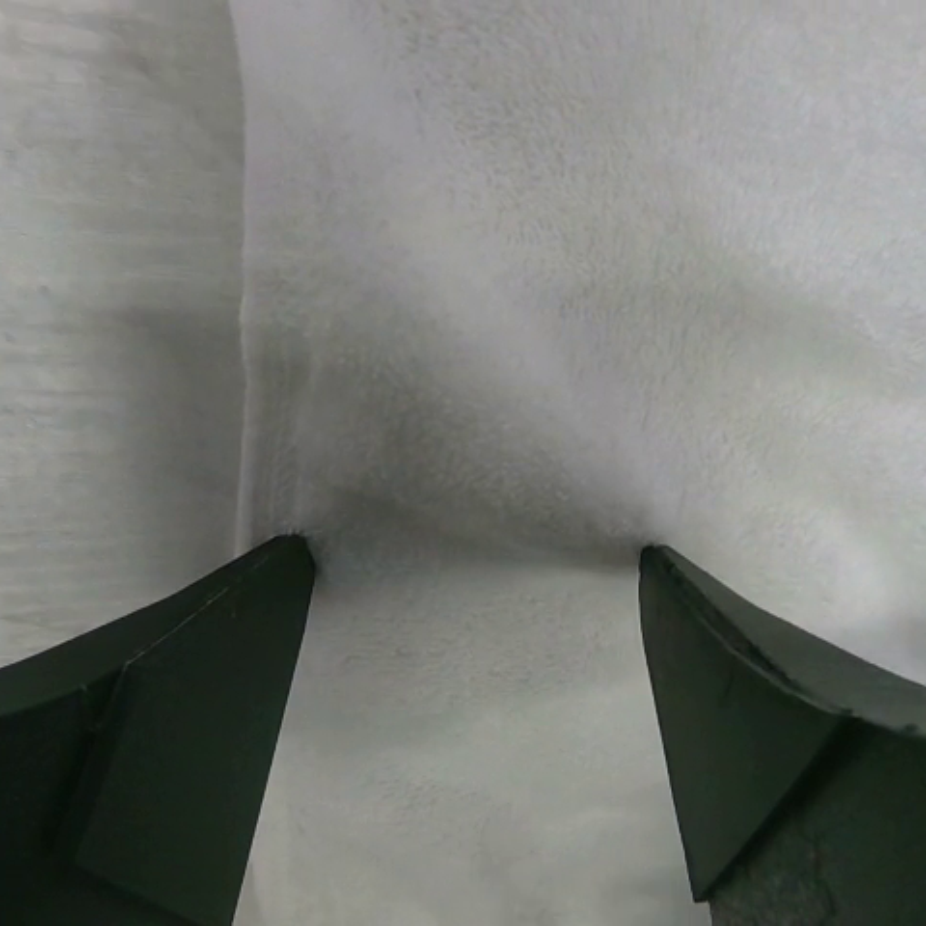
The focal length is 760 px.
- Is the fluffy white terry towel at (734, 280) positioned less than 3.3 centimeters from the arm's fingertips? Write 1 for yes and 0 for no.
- 0
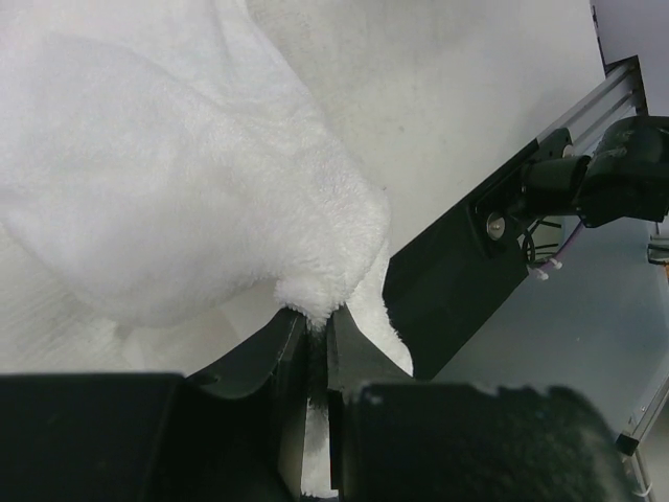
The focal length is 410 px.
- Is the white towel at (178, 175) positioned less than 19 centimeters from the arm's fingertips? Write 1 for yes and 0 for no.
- 1
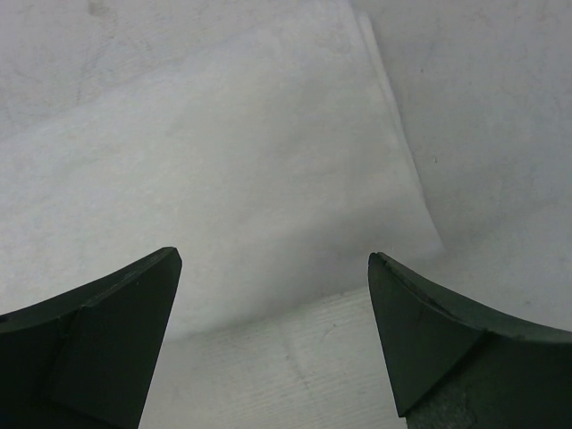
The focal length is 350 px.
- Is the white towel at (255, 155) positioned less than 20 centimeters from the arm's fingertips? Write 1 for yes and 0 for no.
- 1
